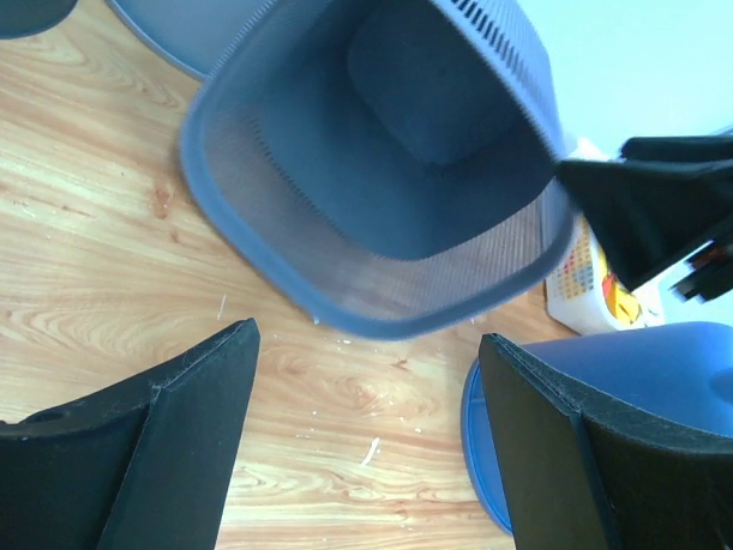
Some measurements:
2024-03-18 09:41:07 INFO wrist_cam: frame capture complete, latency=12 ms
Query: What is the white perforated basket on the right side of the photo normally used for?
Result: It is normally used for holding and storing small items.
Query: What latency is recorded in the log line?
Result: 12 ms
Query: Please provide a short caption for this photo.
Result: Plastic containers on a wood-grain surface
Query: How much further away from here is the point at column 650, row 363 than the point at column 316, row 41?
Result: That's about 0.08 m.
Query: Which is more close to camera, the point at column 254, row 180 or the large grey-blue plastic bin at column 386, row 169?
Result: The point at column 254, row 180, I think.
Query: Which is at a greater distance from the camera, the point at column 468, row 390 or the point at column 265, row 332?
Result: I'd go with the point at column 468, row 390.
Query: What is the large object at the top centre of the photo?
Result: A grey-blue plastic bin
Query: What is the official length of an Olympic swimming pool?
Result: 50 metres
